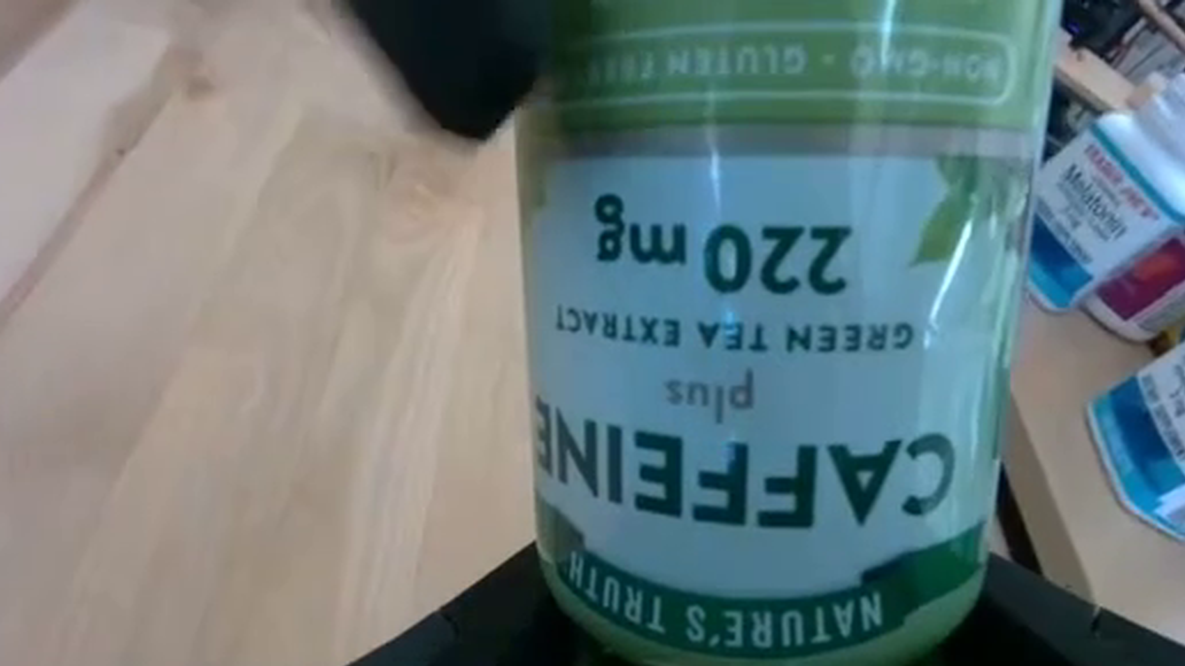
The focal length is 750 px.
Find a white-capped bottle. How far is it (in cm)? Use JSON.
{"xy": [1124, 191], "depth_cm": 26.5}
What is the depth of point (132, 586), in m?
0.21
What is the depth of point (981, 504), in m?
0.07
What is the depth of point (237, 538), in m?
0.23
